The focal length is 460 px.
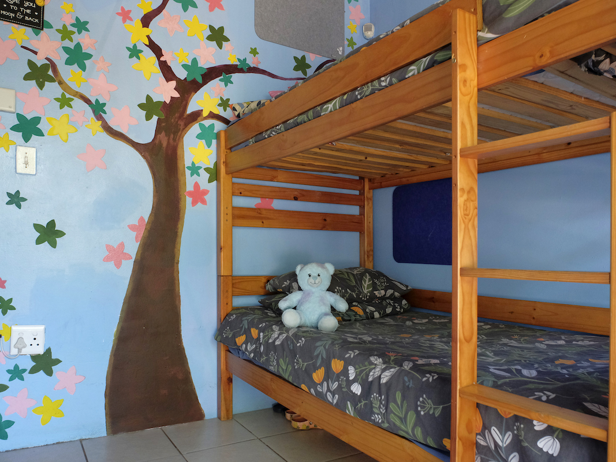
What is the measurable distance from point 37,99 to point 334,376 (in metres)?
1.82

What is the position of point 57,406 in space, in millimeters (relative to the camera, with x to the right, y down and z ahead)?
(-1155, 811, 2167)

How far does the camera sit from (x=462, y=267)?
1039mm

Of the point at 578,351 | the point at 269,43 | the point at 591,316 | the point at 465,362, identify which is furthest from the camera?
the point at 269,43

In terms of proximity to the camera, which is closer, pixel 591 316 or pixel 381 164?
pixel 591 316

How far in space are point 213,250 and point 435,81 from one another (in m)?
1.68

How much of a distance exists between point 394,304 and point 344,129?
1.21m

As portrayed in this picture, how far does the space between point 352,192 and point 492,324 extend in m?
1.31

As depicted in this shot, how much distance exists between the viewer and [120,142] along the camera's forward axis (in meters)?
2.33

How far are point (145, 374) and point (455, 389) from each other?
5.86 feet

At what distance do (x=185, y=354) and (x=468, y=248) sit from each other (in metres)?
1.84

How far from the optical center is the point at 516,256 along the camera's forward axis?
2224 millimetres

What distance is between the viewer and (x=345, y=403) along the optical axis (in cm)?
147

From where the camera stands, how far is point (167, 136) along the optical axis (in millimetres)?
2448

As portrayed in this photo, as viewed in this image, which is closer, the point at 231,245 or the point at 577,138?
the point at 577,138

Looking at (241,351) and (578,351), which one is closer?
(578,351)

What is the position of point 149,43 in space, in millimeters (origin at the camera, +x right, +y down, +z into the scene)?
(-820, -972, 2415)

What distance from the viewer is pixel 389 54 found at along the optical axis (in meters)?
1.37

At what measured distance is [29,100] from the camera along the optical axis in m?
2.13

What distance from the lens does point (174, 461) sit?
1.96 m

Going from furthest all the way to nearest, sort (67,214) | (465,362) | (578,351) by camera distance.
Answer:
(67,214), (578,351), (465,362)

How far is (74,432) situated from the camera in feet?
7.22

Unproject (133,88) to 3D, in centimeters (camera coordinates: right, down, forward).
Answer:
(-89, -72, 237)
